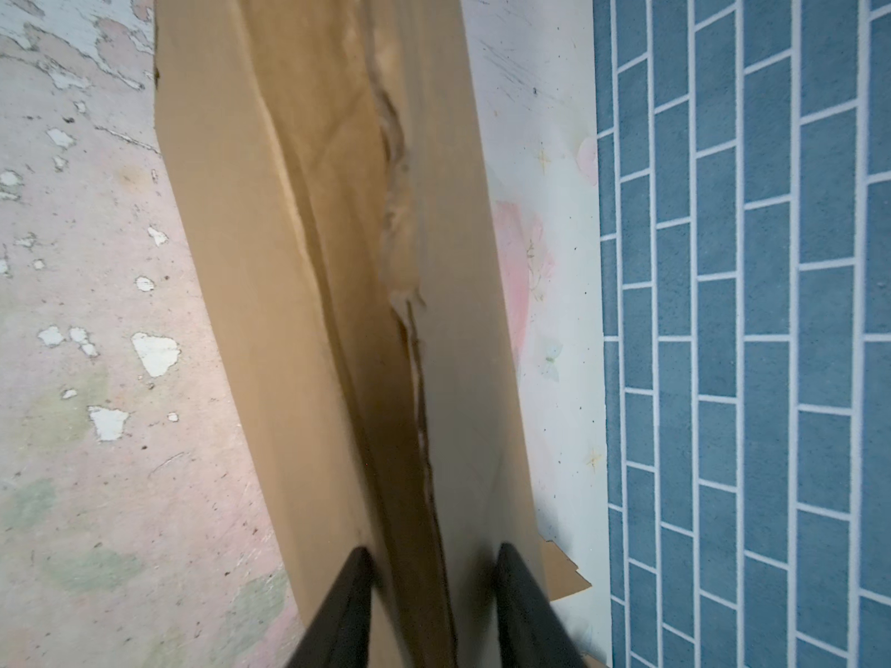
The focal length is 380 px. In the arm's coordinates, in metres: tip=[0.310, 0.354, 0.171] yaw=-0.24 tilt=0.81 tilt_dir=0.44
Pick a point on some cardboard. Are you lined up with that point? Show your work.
Cardboard: pixel (316, 119)
Going straight down, the gripper lands at: (423, 565)
Error right in the picture: about -0.031 m
Error up in the picture: about 0.089 m
Picture right, in the arm's axes = (cos(yaw), sin(yaw)) = (cos(-0.24), sin(-0.24)) = (0.971, -0.238)
Picture up, in the arm's axes = (-sin(yaw), cos(yaw)) = (0.238, 0.971)
Move = error right * picture right + error up * picture up = -0.031 * (0.971, -0.238) + 0.089 * (0.238, 0.971) = (-0.009, 0.094) m
Target = tip + move = (0.310, 0.354) + (-0.009, 0.094) = (0.301, 0.448) m
Length of the move = sqrt((-0.009)^2 + 0.094^2) = 0.094 m
Lined up (within 0.02 m)? 0.094 >= 0.02, so no
